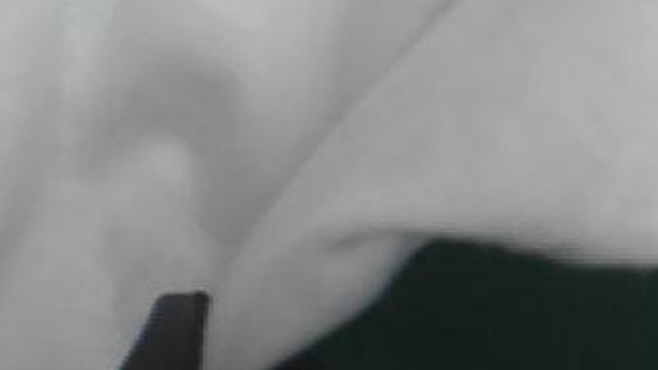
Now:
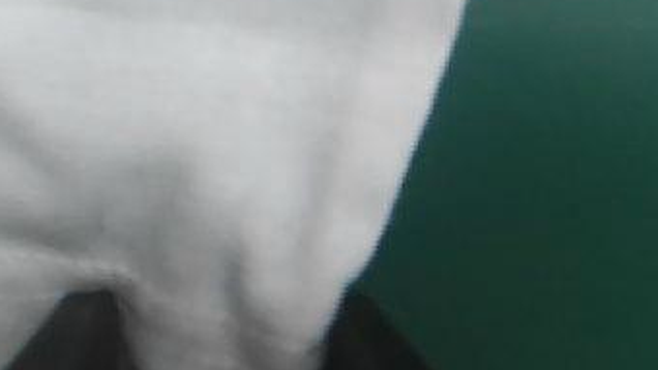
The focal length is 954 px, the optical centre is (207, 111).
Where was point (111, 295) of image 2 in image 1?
on the gripper
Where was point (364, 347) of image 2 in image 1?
on the gripper
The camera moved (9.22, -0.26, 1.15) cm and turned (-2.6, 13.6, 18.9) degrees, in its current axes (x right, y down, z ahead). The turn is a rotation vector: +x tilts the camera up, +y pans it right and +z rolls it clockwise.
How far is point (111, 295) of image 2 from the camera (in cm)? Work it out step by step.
Match in image 1: it moves with the camera, so can't triangulate
Depth: about 11.8 cm
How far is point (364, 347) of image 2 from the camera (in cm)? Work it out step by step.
Match in image 1: it moves with the camera, so can't triangulate
Depth: about 10.2 cm
